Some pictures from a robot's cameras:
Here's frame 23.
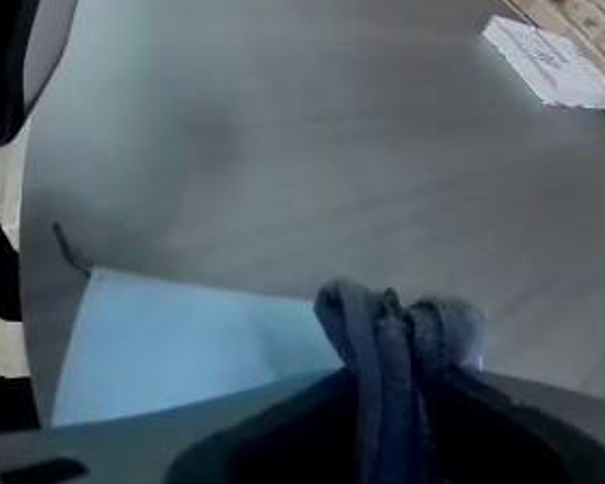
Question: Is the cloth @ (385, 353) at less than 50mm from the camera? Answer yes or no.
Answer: No.

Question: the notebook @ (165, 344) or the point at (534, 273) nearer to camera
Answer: The notebook @ (165, 344).

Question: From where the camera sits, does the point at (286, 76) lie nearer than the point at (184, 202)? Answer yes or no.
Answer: No.

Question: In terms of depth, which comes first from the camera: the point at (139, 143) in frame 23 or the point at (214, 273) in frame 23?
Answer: The point at (214, 273) in frame 23.

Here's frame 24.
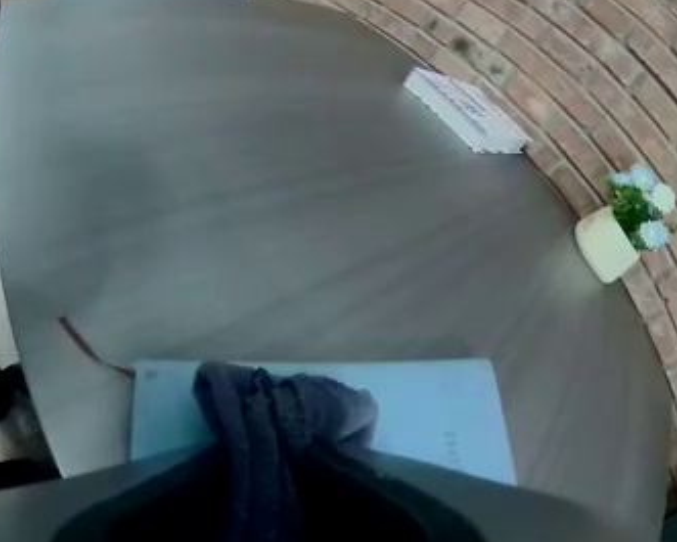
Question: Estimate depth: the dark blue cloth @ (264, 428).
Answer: 94mm.

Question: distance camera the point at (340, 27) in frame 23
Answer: 319mm.

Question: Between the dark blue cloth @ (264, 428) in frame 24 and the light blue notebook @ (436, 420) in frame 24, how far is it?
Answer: 108mm.

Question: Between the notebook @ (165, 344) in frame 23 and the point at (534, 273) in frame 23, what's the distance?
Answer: 249mm.

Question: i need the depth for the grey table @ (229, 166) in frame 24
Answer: 206mm.

